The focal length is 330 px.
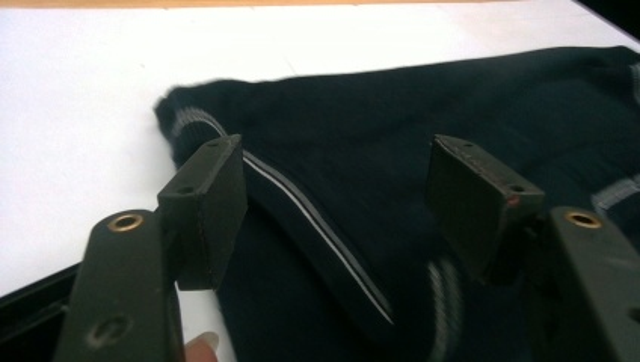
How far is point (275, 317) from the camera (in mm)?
138

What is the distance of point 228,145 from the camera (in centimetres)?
10.3

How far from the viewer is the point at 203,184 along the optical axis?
79 millimetres

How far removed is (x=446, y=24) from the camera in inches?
14.89

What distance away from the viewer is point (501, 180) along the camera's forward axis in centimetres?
8.2

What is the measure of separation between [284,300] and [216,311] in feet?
0.101

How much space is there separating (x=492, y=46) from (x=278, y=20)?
24.1 cm

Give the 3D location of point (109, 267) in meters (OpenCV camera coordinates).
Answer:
(-0.038, 0.016, 0.059)

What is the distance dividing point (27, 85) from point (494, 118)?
331mm

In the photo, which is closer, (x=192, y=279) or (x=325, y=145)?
(x=192, y=279)

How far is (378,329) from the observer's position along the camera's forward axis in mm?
138

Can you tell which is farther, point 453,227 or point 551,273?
point 453,227

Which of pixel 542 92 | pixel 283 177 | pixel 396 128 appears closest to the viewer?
pixel 283 177

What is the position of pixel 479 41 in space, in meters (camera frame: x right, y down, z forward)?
(0.181, -0.157, 0.367)

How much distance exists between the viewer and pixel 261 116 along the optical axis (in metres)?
0.214

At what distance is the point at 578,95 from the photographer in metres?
0.311

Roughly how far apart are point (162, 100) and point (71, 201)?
0.079 meters

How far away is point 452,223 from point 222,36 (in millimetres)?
252

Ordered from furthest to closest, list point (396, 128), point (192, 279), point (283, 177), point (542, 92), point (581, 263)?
1. point (542, 92)
2. point (396, 128)
3. point (283, 177)
4. point (192, 279)
5. point (581, 263)

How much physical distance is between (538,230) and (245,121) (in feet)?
0.563

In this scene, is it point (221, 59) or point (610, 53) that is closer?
point (221, 59)

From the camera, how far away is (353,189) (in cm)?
19.1

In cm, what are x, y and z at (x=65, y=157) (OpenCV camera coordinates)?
(-13.6, -1.2, 17.4)
